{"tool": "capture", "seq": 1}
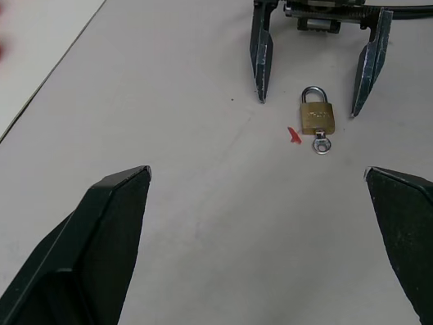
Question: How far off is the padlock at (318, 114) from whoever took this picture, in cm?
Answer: 22.5 centimetres.

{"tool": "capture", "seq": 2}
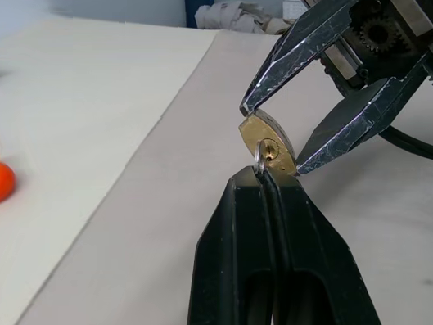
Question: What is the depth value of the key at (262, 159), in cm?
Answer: 10.0 centimetres.

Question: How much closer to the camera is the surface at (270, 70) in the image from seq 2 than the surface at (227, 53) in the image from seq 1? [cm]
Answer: 16.0 centimetres.

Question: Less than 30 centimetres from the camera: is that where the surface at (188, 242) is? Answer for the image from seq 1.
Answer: Yes.

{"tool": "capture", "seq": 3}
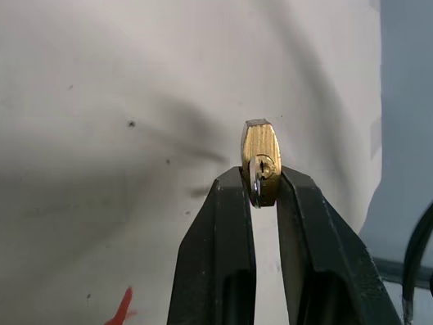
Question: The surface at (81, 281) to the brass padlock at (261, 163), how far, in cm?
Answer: 6.0 centimetres.

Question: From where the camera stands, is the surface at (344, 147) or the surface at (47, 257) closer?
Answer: The surface at (47, 257).

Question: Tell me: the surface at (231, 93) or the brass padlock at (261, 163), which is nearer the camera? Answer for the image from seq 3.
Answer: The brass padlock at (261, 163).

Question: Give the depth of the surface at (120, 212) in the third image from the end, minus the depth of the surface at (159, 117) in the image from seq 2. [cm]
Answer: -31.9 centimetres.

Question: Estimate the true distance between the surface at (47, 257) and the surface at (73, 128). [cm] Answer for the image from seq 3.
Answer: 3.4 centimetres.

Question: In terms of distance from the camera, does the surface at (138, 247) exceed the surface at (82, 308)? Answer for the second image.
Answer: Yes.

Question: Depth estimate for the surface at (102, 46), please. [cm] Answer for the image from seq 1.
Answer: 28.8 centimetres.

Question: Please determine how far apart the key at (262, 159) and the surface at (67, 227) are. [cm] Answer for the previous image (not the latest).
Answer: 22.3 centimetres.

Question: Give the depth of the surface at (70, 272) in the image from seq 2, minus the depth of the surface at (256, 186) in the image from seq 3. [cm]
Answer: 14.5 centimetres.

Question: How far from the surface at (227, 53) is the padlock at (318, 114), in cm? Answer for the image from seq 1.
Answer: 9.5 centimetres.

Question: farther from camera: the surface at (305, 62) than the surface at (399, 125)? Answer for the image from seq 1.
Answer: Yes.

